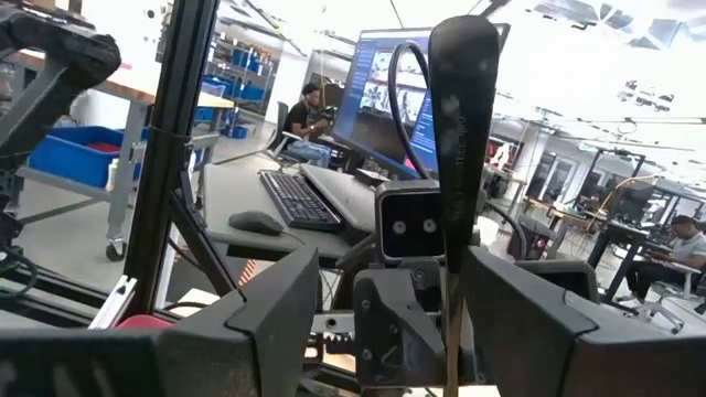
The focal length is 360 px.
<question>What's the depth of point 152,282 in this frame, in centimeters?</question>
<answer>45.9 cm</answer>
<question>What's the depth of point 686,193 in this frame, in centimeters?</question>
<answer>395.3 cm</answer>
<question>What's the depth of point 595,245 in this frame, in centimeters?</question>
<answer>404.9 cm</answer>
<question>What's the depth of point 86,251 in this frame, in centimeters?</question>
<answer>183.0 cm</answer>
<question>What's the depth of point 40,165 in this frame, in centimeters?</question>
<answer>173.1 cm</answer>
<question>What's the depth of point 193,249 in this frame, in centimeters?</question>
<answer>43.6 cm</answer>
